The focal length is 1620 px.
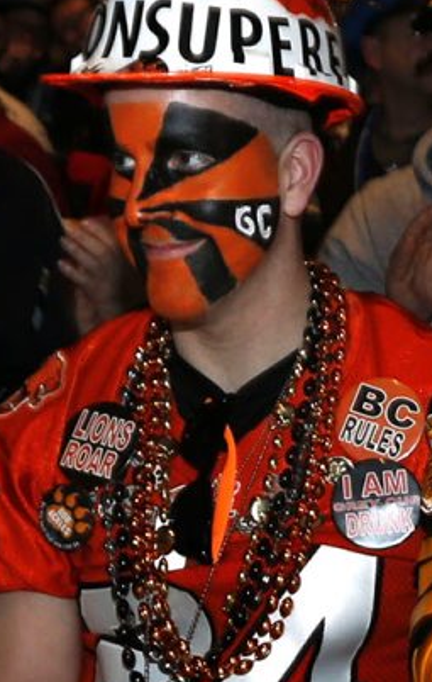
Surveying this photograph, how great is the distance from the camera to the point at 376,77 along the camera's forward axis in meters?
5.22

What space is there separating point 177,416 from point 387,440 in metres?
0.33

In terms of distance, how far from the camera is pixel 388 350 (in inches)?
96.0

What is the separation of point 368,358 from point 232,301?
0.72 ft

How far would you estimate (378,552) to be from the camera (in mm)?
2292

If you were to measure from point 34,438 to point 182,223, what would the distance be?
1.35 ft

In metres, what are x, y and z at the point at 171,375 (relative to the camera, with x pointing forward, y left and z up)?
(2.50, 0.07, -0.05)

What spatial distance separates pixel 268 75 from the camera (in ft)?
7.66

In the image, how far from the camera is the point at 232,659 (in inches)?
90.7

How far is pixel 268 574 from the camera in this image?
7.54 ft

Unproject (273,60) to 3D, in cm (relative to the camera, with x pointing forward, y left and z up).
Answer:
(235, -8, 41)

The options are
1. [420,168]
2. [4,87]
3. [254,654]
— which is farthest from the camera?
[4,87]

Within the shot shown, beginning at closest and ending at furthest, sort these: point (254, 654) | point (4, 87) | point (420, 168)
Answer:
point (254, 654)
point (420, 168)
point (4, 87)

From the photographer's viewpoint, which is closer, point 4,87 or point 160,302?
point 160,302

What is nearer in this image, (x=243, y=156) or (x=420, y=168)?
(x=243, y=156)

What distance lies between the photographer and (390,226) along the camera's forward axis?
408 cm

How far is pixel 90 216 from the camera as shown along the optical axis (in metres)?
5.35

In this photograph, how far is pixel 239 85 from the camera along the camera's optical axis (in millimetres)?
2336

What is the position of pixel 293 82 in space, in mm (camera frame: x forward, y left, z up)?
(2355, -113, 376)

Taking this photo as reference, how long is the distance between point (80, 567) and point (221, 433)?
29 centimetres

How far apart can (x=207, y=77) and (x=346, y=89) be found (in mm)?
259

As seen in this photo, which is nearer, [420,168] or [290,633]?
[290,633]

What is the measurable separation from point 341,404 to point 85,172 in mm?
3316
